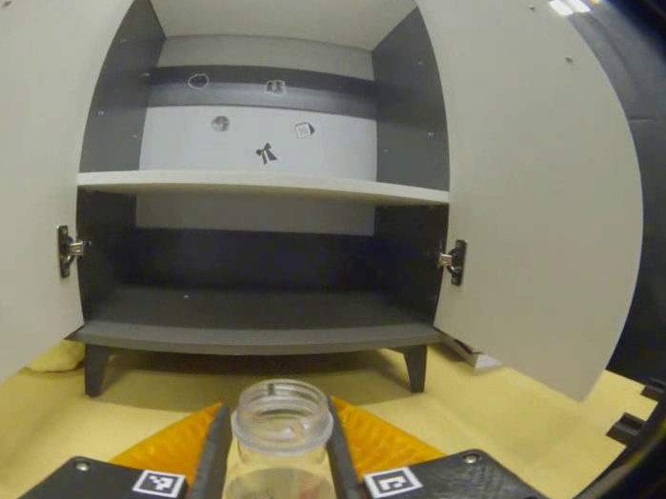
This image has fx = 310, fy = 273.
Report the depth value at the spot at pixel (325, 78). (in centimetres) 61.0 centimetres.
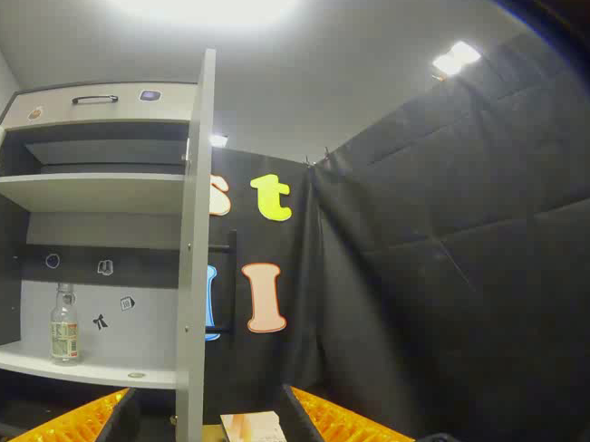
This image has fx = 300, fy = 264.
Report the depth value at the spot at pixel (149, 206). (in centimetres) 73.1 centimetres.
